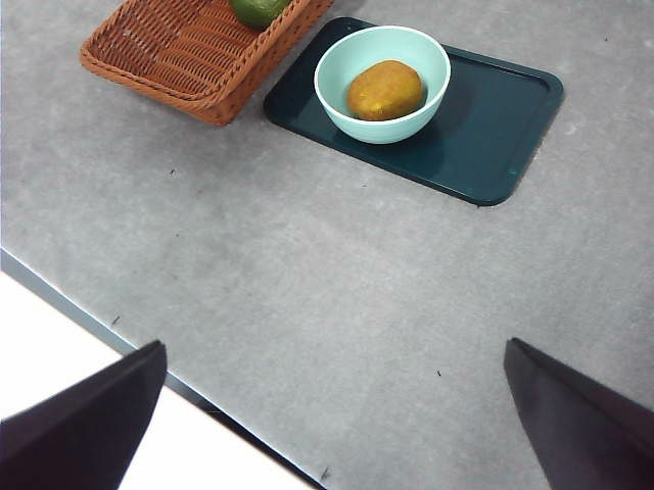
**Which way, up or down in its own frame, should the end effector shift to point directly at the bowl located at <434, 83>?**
up

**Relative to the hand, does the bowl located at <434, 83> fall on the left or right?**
right

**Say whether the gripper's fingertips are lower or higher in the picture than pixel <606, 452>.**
higher

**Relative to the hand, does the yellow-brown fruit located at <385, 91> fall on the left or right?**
right

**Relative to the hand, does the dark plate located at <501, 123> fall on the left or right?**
right

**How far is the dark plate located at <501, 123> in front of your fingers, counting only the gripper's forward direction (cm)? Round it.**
34 cm

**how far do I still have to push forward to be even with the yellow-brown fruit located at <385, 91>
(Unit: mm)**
333 mm

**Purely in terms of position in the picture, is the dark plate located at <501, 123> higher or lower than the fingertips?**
higher

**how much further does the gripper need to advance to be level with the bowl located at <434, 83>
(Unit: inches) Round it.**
14 in

